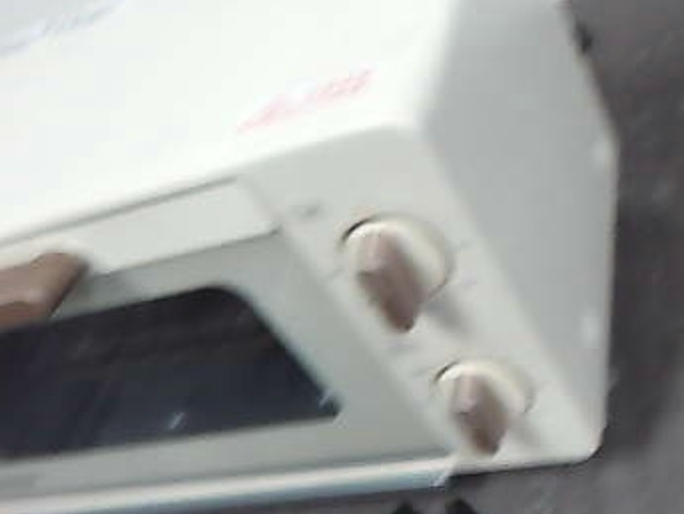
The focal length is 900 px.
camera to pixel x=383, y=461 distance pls It's roughly 39.5 centimetres from the lens.
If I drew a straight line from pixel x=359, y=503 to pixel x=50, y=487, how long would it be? Approximately 17.0 centimetres.
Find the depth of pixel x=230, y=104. I'd say 31.9 centimetres.
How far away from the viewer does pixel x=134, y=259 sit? I'd say 32.9 centimetres.
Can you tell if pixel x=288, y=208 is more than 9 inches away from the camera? Yes
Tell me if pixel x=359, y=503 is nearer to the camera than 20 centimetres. No
